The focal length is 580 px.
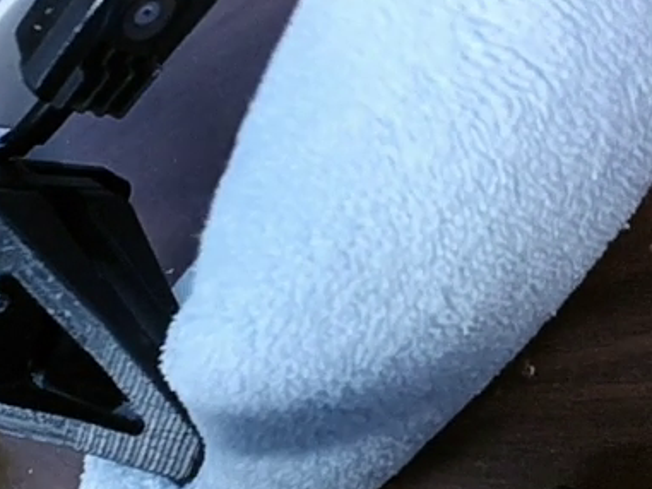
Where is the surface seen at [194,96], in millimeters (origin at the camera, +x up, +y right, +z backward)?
(70, -62, -264)

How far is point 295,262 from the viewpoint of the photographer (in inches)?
3.29

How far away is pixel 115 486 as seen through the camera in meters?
0.126

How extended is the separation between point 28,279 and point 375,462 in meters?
0.084

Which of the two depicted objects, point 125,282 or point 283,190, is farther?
point 125,282

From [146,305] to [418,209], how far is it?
81 mm

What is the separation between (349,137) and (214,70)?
200 mm

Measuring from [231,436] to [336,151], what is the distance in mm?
57

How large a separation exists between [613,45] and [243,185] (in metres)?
0.056

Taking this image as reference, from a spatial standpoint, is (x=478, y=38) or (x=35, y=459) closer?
(x=478, y=38)

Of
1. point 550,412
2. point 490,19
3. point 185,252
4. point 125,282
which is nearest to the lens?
point 490,19

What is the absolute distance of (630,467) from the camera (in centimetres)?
9.3

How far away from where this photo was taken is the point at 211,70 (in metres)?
0.258

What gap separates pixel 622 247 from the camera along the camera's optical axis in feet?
0.351

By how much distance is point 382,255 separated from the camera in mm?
79

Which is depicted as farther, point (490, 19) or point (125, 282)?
point (125, 282)

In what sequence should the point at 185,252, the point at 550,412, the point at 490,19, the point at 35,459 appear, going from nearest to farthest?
1. the point at 490,19
2. the point at 550,412
3. the point at 185,252
4. the point at 35,459

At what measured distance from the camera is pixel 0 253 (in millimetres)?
117

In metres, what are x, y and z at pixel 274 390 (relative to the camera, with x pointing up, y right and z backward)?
(-0.024, -0.008, -0.092)

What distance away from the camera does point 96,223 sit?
145mm

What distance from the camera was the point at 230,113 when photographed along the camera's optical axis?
234mm

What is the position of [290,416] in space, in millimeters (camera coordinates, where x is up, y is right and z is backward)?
(-29, -6, -95)

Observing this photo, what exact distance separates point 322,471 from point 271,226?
50 mm
